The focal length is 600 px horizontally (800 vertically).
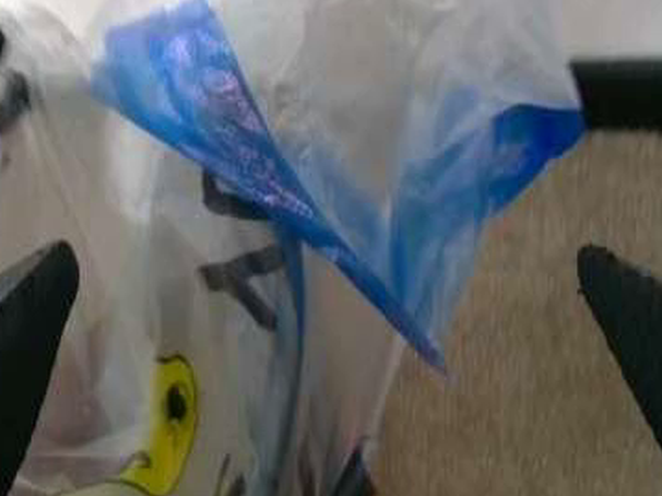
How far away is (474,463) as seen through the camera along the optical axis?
0.398m

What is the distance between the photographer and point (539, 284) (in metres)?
0.440

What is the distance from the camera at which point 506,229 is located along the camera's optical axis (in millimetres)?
469

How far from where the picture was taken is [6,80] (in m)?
0.205

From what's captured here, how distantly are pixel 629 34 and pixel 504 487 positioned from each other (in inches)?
9.44

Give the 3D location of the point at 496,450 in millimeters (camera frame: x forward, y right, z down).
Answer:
(397, 105, 97)

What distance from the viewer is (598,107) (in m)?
0.464

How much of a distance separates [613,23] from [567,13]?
0.029 metres

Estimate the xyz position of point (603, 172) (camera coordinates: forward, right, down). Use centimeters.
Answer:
(46.1, 19.7, -4.1)

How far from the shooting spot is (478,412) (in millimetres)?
412

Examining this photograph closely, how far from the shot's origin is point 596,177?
18.16 inches

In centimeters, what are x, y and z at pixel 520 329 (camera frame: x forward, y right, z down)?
(42.9, 12.9, 4.2)

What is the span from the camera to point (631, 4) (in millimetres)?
408

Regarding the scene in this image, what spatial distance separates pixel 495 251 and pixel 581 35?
0.414 feet

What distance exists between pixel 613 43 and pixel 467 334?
7.03 inches

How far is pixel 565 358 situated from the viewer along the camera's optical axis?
0.411m
